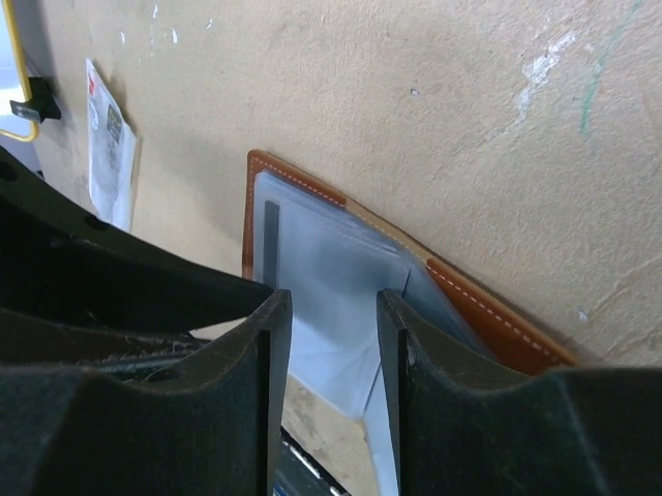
Question: Which is more close to camera, the printed slip near 109,145 or the spot at 298,24?
Answer: It's the spot at 298,24.

Question: Let me check the distance from the printed slip near 109,145 to the spot at 597,41. (in centimeters)
Answer: Close to 33.4 centimeters.

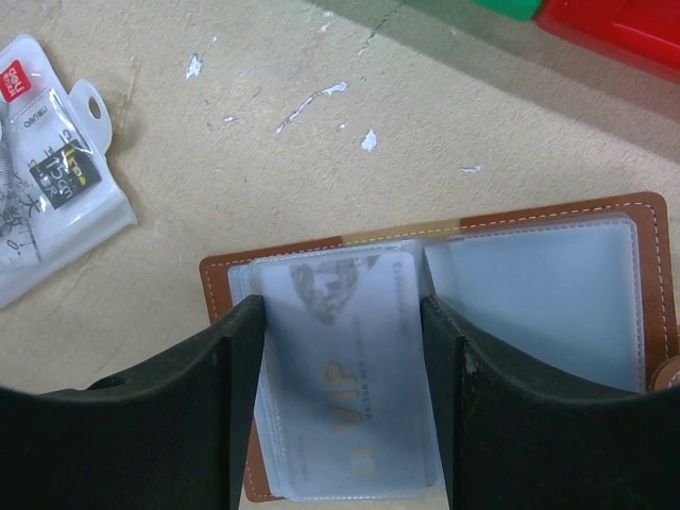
Question: Let me check the distance from the card holder near 543,298 to the pale card near 345,403. (in centimeters)
Answer: Close to 7.8 centimeters.

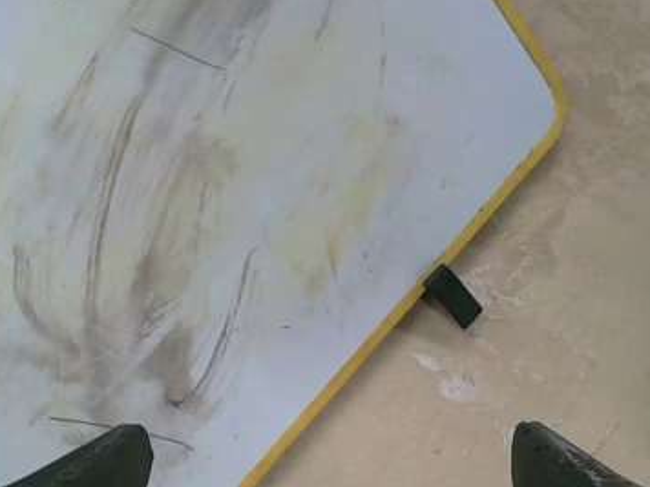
Question: Let me check the distance from the spot at 435,476 to the spot at 223,31. (in centimeters)
Answer: Close to 20.6 centimeters.

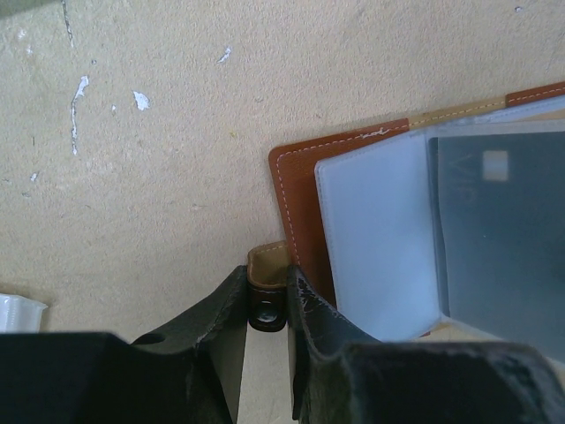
Question: Let me check the distance from the dark grey card near 503,230 to the stud near 267,300. (in centimeters)
Answer: Close to 9.0 centimeters.

